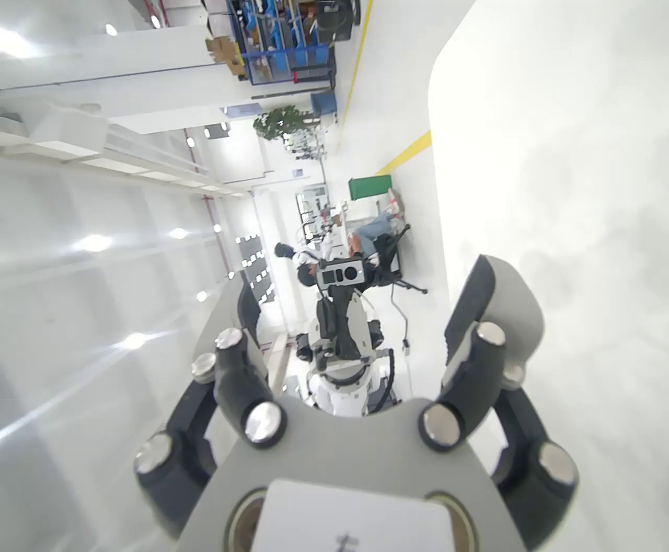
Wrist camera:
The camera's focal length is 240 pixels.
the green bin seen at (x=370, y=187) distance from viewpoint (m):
2.60
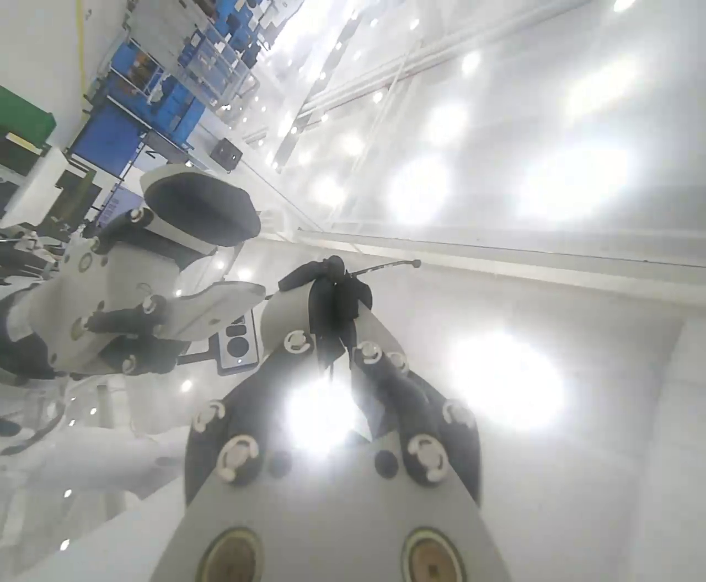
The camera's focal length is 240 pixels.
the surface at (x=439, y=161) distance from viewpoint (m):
2.99
